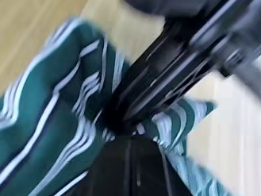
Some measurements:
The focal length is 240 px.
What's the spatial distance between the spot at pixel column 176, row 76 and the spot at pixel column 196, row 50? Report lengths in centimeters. approximately 1.8 cm
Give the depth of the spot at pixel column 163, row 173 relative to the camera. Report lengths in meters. approximately 0.067 m
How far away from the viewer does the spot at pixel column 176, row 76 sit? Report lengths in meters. approximately 0.153 m
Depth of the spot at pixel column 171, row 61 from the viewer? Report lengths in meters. approximately 0.153 m
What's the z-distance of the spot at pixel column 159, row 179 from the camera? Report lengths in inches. approximately 2.6 in
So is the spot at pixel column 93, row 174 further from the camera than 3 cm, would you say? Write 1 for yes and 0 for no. 1
